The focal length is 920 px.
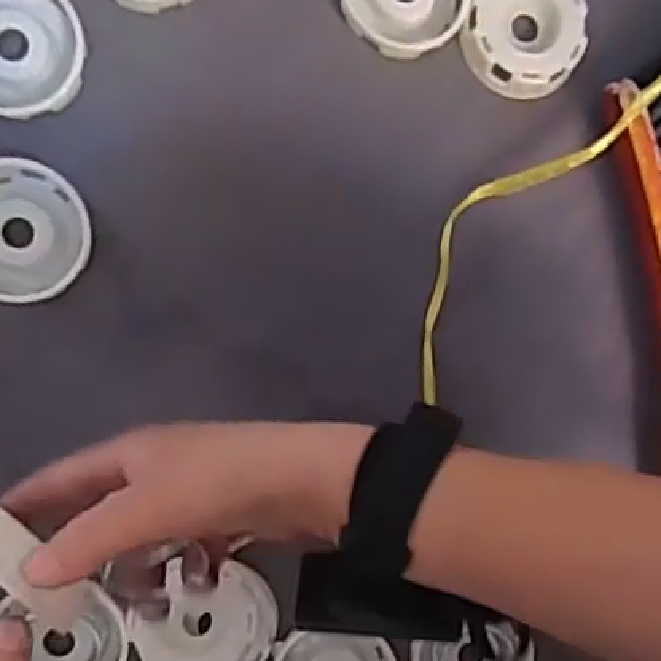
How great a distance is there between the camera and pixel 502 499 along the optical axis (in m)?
0.323

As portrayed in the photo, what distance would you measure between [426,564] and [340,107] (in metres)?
0.244

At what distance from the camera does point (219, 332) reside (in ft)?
1.541

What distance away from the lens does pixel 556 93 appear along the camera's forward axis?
466 millimetres

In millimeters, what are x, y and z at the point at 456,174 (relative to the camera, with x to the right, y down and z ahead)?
(64, -77, 470)

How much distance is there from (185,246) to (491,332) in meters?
0.156

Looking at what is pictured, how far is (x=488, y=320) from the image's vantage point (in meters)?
0.461

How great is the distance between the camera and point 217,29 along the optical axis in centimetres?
46.8

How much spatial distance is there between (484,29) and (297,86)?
0.095 metres

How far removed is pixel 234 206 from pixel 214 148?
28 mm

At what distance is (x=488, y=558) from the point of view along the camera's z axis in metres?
0.320

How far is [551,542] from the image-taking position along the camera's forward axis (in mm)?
311

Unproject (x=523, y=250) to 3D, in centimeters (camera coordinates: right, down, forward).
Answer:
(9.6, -3.9, 45.9)

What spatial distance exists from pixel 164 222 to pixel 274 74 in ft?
0.295

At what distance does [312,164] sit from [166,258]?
0.282ft

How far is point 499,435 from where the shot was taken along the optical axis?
46.2 cm

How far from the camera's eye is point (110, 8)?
455 mm

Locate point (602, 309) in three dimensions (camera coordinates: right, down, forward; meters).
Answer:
(0.138, -0.011, 0.457)
